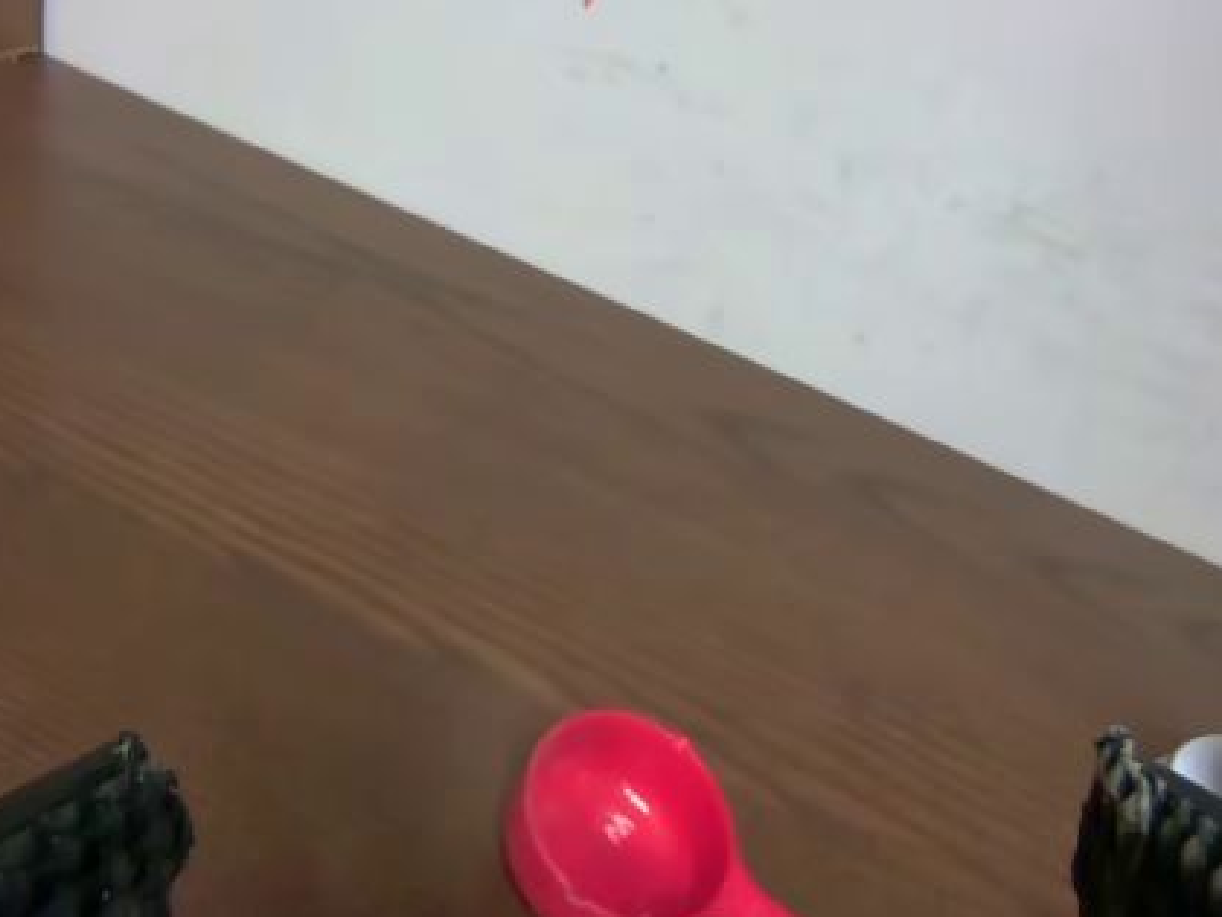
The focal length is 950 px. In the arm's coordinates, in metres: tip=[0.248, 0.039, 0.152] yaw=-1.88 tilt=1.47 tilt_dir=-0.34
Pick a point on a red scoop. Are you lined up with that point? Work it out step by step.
Red scoop: pixel (627, 868)
Where the gripper would land if lowered straight down: below the picture
Offset right in the picture ≈ 0.050 m
Offset up in the picture ≈ 0.109 m
Picture right, in the arm's axes = (cos(yaw), sin(yaw)) = (cos(-1.88), sin(-1.88)) = (-0.304, -0.953)
Picture up, in the arm's axes = (-sin(yaw), cos(yaw)) = (0.953, -0.304)
Move = offset right × picture right + offset up × picture up = 0.050 × (-0.304, -0.953) + 0.109 × (0.953, -0.304) = (0.089, -0.081) m
New position = tip + move = (0.248, 0.039) + (0.089, -0.081) = (0.337, -0.042) m
Distance to move = √(0.089² + (-0.081)²) = 0.120 m
Lined up (within 0.02 m)? 0.120 ≥ 0.02, so no
